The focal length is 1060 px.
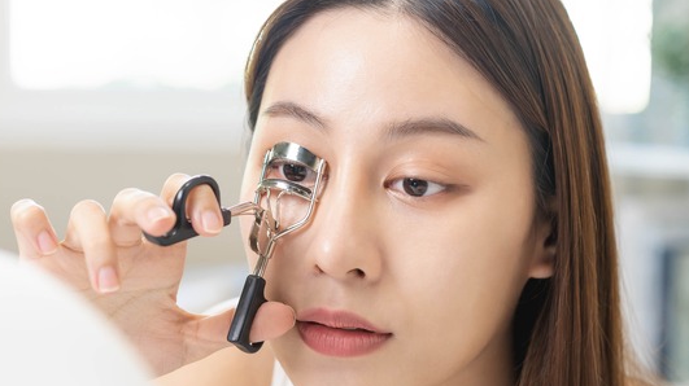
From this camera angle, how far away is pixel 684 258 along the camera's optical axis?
236cm

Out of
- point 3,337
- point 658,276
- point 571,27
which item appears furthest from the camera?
point 658,276

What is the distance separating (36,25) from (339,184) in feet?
6.29

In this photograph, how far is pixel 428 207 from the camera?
0.96 m

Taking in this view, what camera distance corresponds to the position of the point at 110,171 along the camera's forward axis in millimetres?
2552

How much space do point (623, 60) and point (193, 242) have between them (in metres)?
1.16

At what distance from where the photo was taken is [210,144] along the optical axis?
2.68m

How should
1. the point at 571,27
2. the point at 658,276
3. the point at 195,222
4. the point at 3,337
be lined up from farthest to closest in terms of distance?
the point at 658,276, the point at 571,27, the point at 195,222, the point at 3,337

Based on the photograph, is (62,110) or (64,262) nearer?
(64,262)

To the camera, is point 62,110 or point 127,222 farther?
point 62,110

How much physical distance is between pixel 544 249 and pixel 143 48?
1.90 m

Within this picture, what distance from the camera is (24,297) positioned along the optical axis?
1.32 feet

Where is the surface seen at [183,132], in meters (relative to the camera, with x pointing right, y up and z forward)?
(-0.40, 0.15, 2.67)

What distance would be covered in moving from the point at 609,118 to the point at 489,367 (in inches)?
56.2

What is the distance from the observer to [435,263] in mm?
957

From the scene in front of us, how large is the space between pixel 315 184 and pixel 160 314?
0.78 feet

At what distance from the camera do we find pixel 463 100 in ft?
3.21

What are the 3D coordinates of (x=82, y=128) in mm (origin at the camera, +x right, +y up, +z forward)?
(-625, 153, 2546)

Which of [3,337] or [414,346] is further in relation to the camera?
[414,346]

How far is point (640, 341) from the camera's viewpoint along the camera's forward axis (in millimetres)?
2237

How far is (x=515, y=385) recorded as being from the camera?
123 cm

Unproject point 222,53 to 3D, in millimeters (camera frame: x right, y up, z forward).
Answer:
(-331, 379, 2882)

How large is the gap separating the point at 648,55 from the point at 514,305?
156 centimetres
